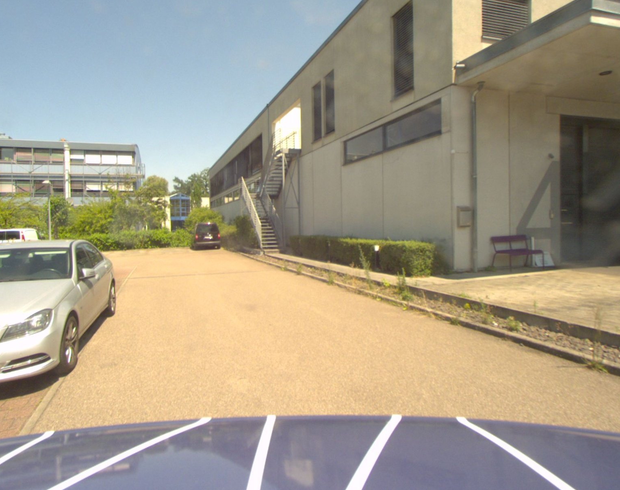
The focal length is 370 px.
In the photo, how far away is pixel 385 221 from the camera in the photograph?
12221mm

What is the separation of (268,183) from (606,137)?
17106 mm

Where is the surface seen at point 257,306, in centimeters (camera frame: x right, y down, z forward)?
(-116, 130, 781)

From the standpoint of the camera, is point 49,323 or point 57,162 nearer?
point 49,323

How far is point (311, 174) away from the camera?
17.8 meters

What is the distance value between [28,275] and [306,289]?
618 centimetres

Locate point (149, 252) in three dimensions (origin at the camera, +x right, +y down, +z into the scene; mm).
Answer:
(-11276, 481, 24663)

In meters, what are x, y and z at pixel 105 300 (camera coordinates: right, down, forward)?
(-3.52, 0.95, 6.02)

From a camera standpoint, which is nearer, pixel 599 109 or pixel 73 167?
pixel 599 109

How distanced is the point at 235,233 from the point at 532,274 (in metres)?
17.8

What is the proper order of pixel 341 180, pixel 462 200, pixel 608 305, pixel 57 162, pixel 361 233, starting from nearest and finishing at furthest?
pixel 608 305 → pixel 462 200 → pixel 361 233 → pixel 341 180 → pixel 57 162

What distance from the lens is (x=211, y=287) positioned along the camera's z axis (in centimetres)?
1019

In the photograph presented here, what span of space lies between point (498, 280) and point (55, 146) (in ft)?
128

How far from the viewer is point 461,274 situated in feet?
32.1

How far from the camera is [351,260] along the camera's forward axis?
11.9m

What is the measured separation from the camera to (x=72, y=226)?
25797 millimetres

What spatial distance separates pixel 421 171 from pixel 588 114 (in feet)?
16.5

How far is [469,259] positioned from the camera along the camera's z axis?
9.84 metres

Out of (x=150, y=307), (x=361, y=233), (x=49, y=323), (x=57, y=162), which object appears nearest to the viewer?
(x=49, y=323)

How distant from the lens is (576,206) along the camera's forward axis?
11.8m

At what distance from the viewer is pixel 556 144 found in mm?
10742

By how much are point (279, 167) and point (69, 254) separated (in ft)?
52.8

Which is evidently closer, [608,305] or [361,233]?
[608,305]
